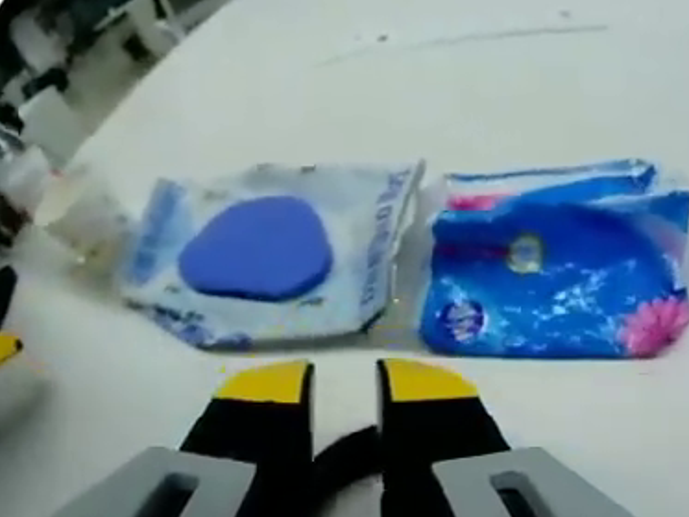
<question>Estimate the camera's range to pixel 54,458. [cm] A rough figure will do. Tell me briefly.</question>
<answer>Looks like 20 centimeters.</answer>
<question>Given pixel 398,384 and pixel 96,364, return the one farther from the camera. Tell me briefly.</question>
<answer>Pixel 96,364 sits farther back.</answer>
<question>What distance separates pixel 74,405 from the camera, in cm? A rough figure will do. Tell me briefly.</question>
<answer>That's 22 centimeters.</answer>
<question>How far off is pixel 507,205 from pixel 96,364, in cm? A rough figure will do. Tell me briefly.</question>
<answer>Close to 28 centimeters.</answer>
<question>Give the depth of pixel 172,148 relative to the camera. [cm] A rough figure will do. Tell me briefly.</question>
<answer>Approximately 39 centimeters.</answer>
